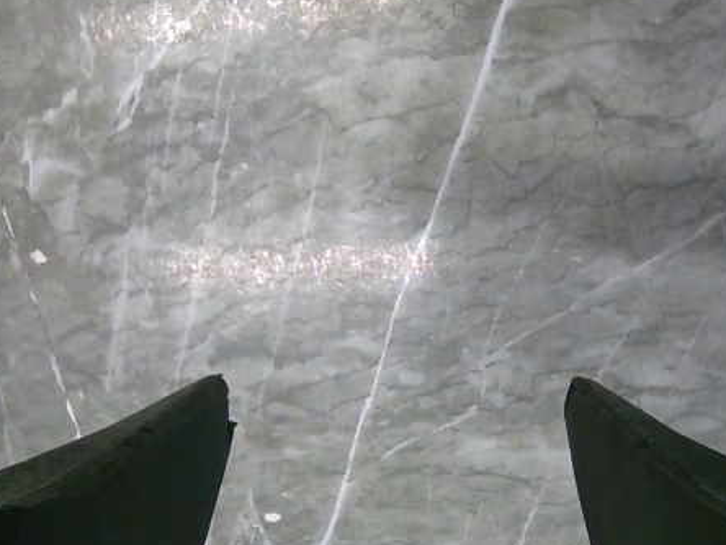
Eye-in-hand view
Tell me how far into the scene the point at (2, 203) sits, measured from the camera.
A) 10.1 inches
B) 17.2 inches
A) 10.1 inches
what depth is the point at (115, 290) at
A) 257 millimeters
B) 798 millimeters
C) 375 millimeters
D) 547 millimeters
A) 257 millimeters
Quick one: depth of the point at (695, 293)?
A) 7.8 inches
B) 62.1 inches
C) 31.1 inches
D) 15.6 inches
A) 7.8 inches
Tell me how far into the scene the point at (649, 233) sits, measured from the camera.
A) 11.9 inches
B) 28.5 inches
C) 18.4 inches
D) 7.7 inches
D) 7.7 inches
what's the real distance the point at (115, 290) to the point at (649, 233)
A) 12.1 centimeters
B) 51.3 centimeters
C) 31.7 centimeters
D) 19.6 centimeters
D) 19.6 centimeters
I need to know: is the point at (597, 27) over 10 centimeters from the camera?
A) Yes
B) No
A) Yes
